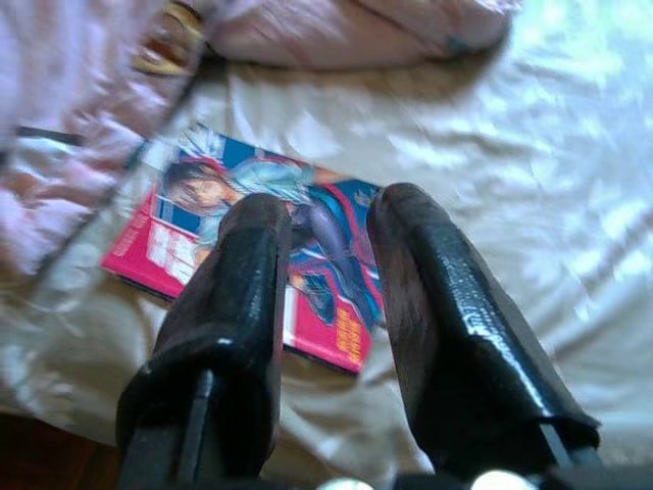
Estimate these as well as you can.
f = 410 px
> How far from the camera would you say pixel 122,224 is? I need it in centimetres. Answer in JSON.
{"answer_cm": 33.4}
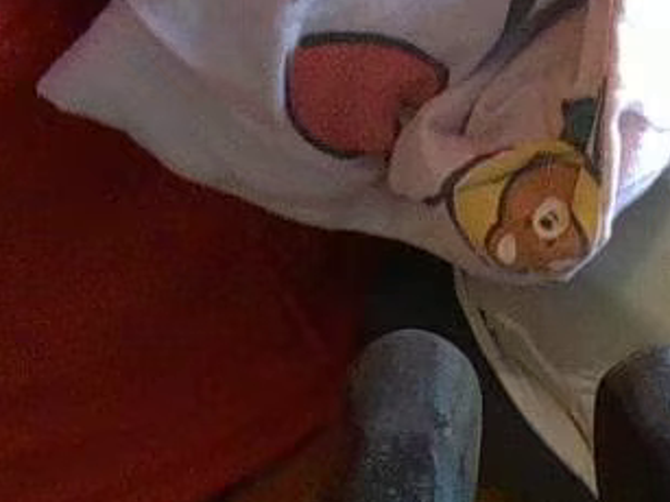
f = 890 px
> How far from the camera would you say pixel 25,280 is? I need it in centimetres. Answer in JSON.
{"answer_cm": 42.2}
